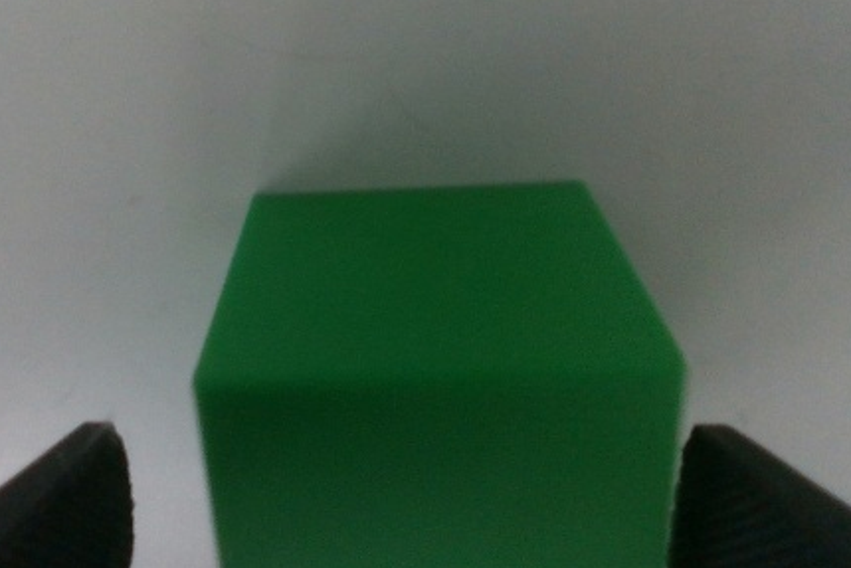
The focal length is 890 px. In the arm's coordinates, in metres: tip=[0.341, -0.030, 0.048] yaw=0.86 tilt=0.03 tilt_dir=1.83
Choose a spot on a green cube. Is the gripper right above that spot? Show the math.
Green cube: pixel (434, 390)
Spot straight below the gripper: (397, 496)
Error right in the image ≈ 0.002 m
Error up in the image ≈ 0.025 m
Image right, in the arm's axes = (cos(yaw), sin(yaw)) = (cos(0.86), sin(0.86)) = (0.652, 0.758)
Image up, in the arm's axes = (-sin(yaw), cos(yaw)) = (-0.758, 0.652)
Move = error right × image right + error up × image up = 0.002 × (0.652, 0.758) + 0.025 × (-0.758, 0.652) = (-0.018, 0.018) m
New position = tip + move = (0.341, -0.030) + (-0.018, 0.018) = (0.323, -0.012) m
Distance to move = √((-0.018)² + 0.018²) = 0.025 m
Lined up (within 0.02 m)? 0.025 ≥ 0.02, so no
